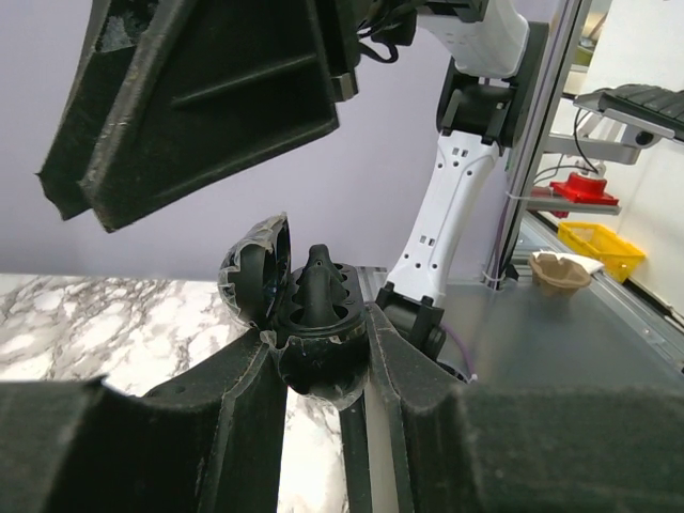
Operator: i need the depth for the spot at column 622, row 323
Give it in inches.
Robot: 29.4 in
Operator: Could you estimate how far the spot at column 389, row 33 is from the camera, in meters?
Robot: 0.239 m
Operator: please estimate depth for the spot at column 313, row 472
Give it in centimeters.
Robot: 43.7 cm
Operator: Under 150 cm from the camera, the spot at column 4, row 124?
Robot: yes
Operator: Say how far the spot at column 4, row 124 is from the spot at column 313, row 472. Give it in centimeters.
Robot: 67.3 cm
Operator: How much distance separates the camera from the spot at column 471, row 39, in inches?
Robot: 13.0 in
